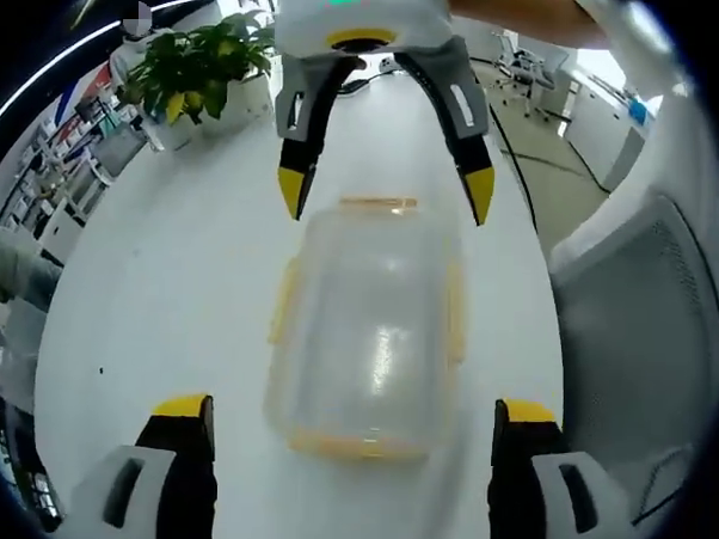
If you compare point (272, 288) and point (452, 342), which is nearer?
point (452, 342)

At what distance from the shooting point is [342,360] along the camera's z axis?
204 millimetres

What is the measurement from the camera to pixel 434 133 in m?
0.370

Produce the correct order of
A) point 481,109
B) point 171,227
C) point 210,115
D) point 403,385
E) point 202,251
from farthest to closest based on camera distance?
point 210,115 → point 171,227 → point 202,251 → point 403,385 → point 481,109

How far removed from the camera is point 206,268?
277mm

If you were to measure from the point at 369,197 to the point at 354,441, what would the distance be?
25.9cm

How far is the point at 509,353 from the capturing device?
0.614ft

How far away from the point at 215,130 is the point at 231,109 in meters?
0.086

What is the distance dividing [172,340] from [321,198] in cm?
25.5

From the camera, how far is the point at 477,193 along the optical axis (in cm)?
14.3

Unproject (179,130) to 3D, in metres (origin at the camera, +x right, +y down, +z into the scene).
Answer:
(-0.485, -0.387, 0.480)

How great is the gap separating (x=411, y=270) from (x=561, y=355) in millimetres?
181

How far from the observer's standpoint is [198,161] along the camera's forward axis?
44.4cm

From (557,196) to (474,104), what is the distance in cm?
180.2

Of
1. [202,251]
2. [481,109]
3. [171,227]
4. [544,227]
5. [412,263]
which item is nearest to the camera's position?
[481,109]

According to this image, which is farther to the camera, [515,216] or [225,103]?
[225,103]

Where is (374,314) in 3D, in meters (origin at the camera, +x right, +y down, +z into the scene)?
(0.013, 0.040, 0.222)

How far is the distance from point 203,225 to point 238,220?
0.221 feet

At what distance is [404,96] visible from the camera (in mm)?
472

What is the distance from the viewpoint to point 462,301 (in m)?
0.218

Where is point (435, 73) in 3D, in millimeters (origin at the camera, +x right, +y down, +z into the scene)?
(41, -107, 102)

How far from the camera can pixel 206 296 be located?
25.5cm
